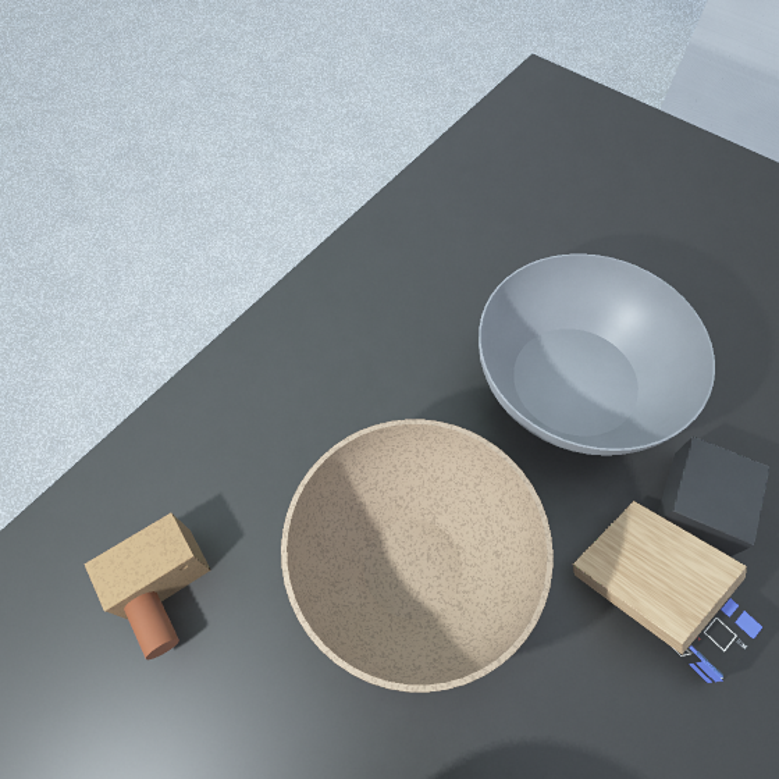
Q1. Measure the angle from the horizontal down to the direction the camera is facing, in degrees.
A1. 61

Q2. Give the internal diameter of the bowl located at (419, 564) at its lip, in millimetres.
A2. 171

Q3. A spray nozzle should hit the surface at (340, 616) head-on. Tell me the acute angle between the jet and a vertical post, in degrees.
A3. 47

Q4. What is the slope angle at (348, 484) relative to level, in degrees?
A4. 58

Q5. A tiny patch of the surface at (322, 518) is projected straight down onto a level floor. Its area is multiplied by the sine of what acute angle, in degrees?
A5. 32

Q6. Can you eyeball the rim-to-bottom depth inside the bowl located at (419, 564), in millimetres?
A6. 79

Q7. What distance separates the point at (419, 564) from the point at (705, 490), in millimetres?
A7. 227

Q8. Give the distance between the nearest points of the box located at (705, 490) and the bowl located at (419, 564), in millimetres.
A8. 114

